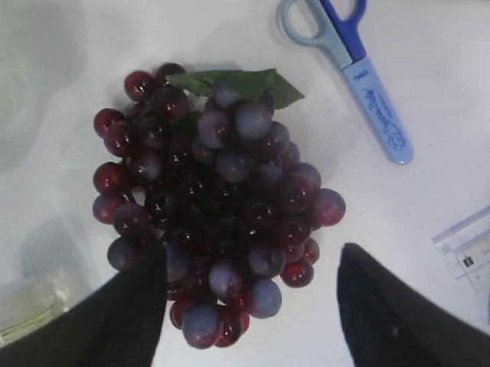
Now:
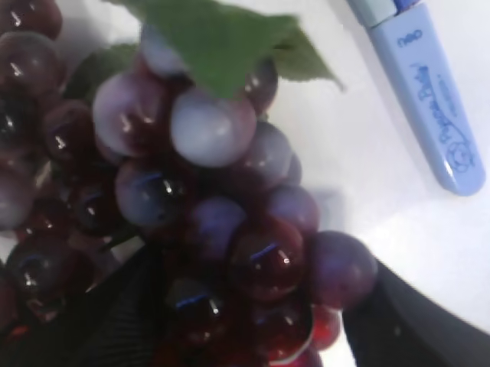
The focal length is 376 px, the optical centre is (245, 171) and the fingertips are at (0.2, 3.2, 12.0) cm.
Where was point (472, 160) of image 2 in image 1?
[404, 142]
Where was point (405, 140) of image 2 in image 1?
[364, 133]
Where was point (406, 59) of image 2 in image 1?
[359, 86]
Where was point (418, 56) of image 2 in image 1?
[366, 85]
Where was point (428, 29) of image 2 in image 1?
[371, 70]
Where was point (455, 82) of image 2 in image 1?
[389, 98]
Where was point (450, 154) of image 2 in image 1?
[390, 140]
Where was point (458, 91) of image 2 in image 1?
[392, 103]
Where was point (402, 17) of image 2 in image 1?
[356, 64]
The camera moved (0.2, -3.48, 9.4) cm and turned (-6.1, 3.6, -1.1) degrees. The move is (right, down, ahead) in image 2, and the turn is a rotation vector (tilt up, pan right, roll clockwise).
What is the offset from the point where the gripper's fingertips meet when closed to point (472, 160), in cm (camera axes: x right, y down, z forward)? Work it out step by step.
In image 1: (404, 142)
Lens distortion: small
With the camera's turn undone = (404, 142) rotated by (6.1, -3.6, 1.1) degrees = (380, 105)
Parallax in x = 380 - 472 = -92 px
Pixels from centre = 380 - 245 = 135 px
Depth = (focal length × move right - pixels from centre × move ahead) / parallax = (376 × 0.2 - 135 × 9.4) / (-92) = (75.2 - 1269) / (-92) = -1193.8 / (-92) = 13.0 cm
Right of the camera = (x - centre x) × depth / focal length = (472 - 245) × 13.0 / 376 = 7.8 cm
Down from the camera = (y - centre y) × depth / focal length = (160 - 171) × 13.0 / 376 = -0.4 cm
Offset = (right, down, depth) - fingertips = (7.8, -0.4, 13.0) - (0.2, 3.2, 12.0) = (7.6, -3.6, 1.0) cm
If I closed now, would that point be between the fingertips? no
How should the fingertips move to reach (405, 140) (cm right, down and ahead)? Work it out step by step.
In image 1: (364, 133)
Lens distortion: small
With the camera's turn undone = (364, 133) rotated by (6.1, -3.6, 1.1) degrees = (341, 95)
Parallax in x = 341 - 405 = -64 px
Pixels from centre = 341 - 245 = 96 px
Depth = (focal length × move right - pixels from centre × move ahead) / parallax = (376 × 0.2 - 96 × 9.4) / (-64) = (75.2 - 902.4) / (-64) = -827.2 / (-64) = 12.9 cm
Right of the camera = (x - centre x) × depth / focal length = (405 - 245) × 12.9 / 376 = 5.5 cm
Down from the camera = (y - centre y) × depth / focal length = (140 - 171) × 12.9 / 376 = -1.1 cm
Offset = (right, down, depth) - fingertips = (5.5, -1.1, 12.9) - (0.2, 3.2, 12.0) = (5.3, -4.3, 0.9) cm
If I closed now, would that point be between the fingertips? no
